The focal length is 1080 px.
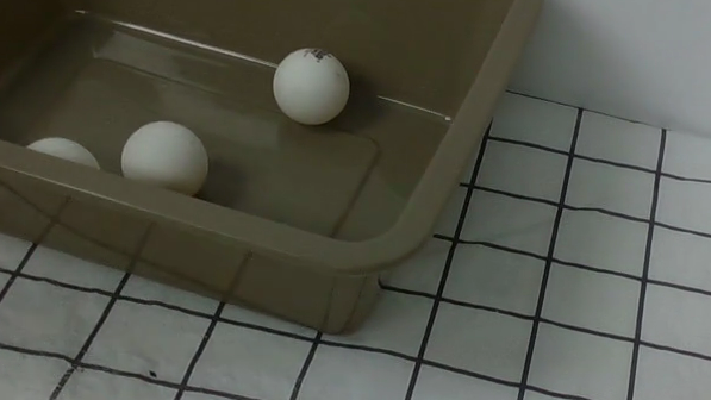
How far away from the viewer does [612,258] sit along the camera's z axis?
535mm

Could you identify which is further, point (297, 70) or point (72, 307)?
point (297, 70)

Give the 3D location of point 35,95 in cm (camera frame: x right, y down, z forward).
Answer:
(-17.2, -5.6, 60.7)

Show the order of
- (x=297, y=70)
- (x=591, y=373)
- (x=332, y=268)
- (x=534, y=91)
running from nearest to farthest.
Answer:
(x=332, y=268)
(x=591, y=373)
(x=297, y=70)
(x=534, y=91)

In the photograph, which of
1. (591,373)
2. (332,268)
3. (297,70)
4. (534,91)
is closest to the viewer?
(332,268)

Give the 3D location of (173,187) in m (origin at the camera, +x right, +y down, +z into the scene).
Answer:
(-0.088, -0.006, 0.534)

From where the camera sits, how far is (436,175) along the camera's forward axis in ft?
1.452

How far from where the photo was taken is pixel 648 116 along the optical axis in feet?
1.996

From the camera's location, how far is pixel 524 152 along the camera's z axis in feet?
1.934

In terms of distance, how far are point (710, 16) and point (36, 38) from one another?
1.220ft

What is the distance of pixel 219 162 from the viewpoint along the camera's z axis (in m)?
0.575

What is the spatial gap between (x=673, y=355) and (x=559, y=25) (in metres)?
0.198

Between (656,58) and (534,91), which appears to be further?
(534,91)

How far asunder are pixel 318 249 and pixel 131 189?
7.9 cm

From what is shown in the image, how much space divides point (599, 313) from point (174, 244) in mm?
201

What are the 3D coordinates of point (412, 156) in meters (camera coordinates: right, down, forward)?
(0.031, -0.023, 0.584)

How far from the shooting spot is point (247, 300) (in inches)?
19.60

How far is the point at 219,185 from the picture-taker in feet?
1.846

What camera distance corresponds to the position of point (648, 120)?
0.610 meters

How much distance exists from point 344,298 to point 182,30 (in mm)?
251

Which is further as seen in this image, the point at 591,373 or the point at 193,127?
the point at 193,127

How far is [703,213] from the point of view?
559 millimetres

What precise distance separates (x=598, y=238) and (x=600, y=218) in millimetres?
15
